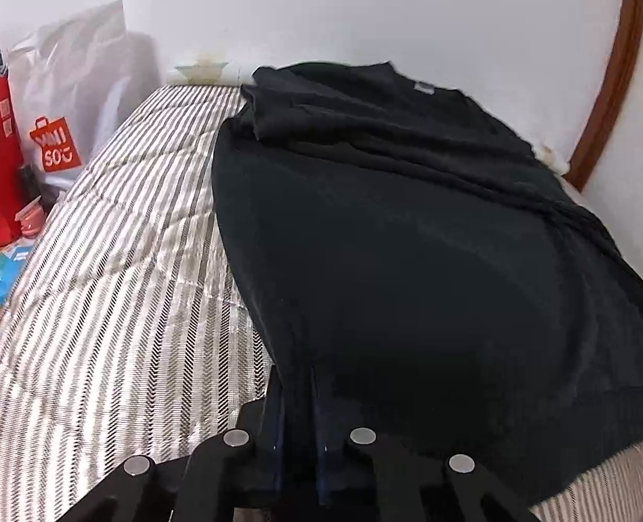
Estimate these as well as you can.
1. Pixel (243,395) is how far from the camera in cm?
Its depth is about 12.8 cm.
2. Next: pixel (466,228) or pixel (326,25), which is closer to the camera?
It's pixel (466,228).
3. What is the distance between the camera and pixel (136,273) in cm?
About 16.1 cm.
4. Depth comparison between pixel (293,264) and pixel (39,387): which is farther?
Pixel (293,264) is further away.
5. Depth of pixel (259,412) from the viewer in cm?
It's about 8.6 cm away.
